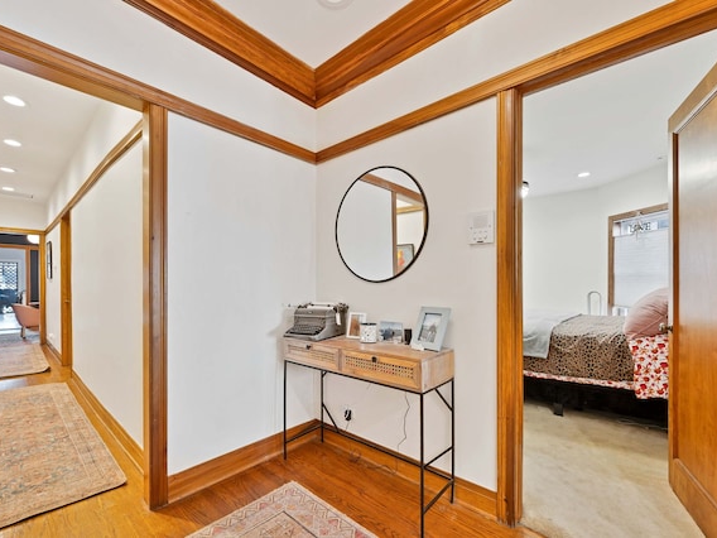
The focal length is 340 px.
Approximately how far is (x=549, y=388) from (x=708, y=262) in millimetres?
1919

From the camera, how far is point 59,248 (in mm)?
4692

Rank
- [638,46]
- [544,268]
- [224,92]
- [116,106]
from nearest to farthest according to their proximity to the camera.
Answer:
[638,46], [224,92], [116,106], [544,268]

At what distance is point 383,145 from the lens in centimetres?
228

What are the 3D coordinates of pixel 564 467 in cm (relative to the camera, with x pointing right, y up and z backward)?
(129, -125, -220)

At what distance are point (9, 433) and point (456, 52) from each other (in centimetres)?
407

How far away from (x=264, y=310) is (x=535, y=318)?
9.26 feet

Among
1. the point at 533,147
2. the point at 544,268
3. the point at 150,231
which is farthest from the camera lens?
the point at 544,268

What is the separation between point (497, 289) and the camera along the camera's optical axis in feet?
5.66

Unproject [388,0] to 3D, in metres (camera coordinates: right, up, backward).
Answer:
(0.16, 1.51, -1.94)

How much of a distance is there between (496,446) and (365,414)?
88 cm

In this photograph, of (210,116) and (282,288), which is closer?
(210,116)

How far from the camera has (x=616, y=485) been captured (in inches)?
79.4

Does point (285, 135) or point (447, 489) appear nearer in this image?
point (447, 489)

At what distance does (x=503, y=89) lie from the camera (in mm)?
1728

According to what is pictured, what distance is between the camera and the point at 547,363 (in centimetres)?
310

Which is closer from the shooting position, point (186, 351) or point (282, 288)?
point (186, 351)

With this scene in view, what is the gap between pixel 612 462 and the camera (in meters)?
2.26

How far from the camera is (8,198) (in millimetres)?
5763

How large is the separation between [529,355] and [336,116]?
8.64 ft

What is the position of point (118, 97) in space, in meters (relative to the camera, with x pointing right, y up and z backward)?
(-1.24, 0.88, -1.72)

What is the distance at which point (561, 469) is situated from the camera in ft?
7.18

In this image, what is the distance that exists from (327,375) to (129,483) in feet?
4.40
